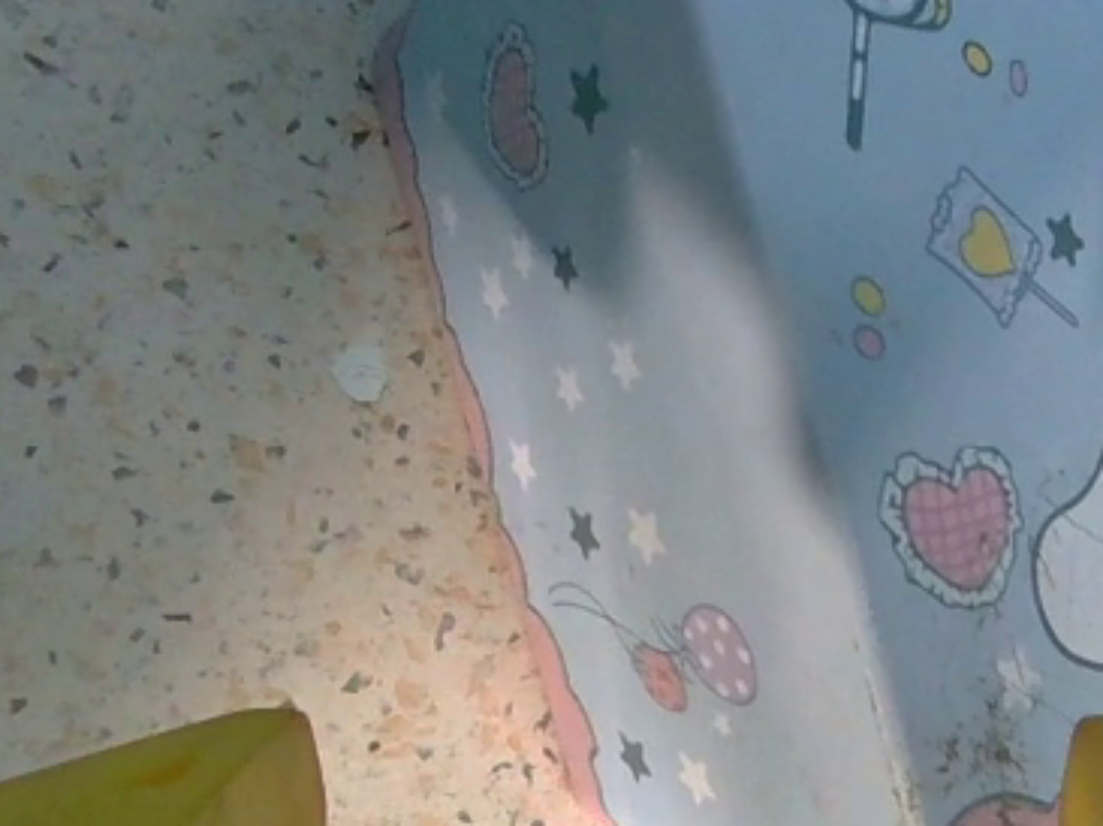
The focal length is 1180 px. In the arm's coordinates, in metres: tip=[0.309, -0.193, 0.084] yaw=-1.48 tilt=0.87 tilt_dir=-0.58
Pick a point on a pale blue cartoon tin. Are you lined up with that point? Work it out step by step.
Pale blue cartoon tin: pixel (968, 155)
Spot straight below the gripper: (360, 688)
Error right in the picture ≈ 0.034 m
Error up in the picture ≈ 0.057 m
Picture right, in the arm's axes = (cos(yaw), sin(yaw)) = (cos(-1.48), sin(-1.48)) = (0.091, -0.996)
Picture up, in the arm's axes = (-sin(yaw), cos(yaw)) = (0.996, 0.091)
Move = error right × picture right + error up × picture up = 0.034 × (0.091, -0.996) + 0.057 × (0.996, 0.091) = (0.060, -0.029) m
Goal = tip + move = (0.309, -0.193) + (0.060, -0.029) = (0.369, -0.222) m
Length of the move = √(0.060² + (-0.029)²) = 0.067 m
Lined up (within 0.02 m)? 0.067 ≥ 0.02, so no
